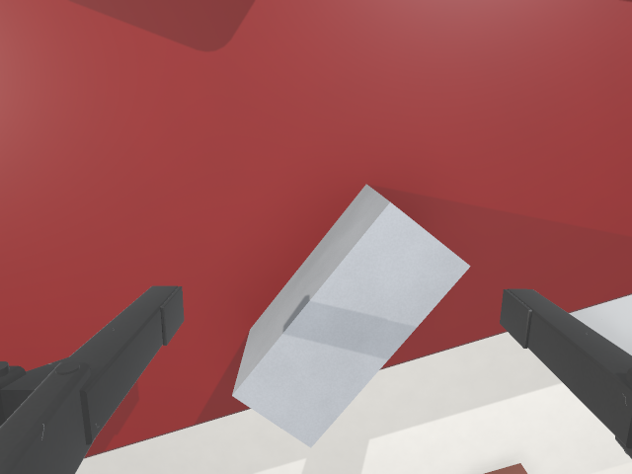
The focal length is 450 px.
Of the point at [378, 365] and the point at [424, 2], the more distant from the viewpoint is the point at [424, 2].
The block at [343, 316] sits 173mm from the camera.
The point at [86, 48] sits 207mm from the camera.
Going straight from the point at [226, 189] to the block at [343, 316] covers 92mm.
